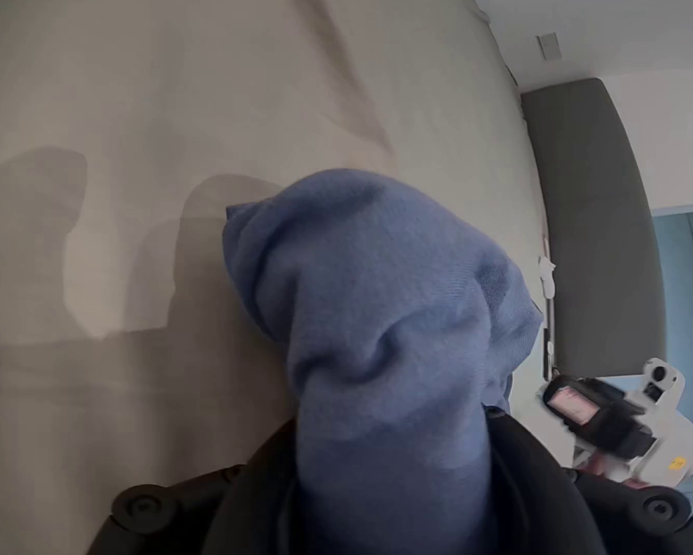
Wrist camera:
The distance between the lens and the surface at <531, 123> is 116.4 cm.
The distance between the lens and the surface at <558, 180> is 105.0 cm.
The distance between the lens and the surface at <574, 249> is 97.5 cm.
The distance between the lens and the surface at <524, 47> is 95.6 cm.
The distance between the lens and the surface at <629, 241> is 80.1 cm.
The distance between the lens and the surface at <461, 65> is 34.6 cm.
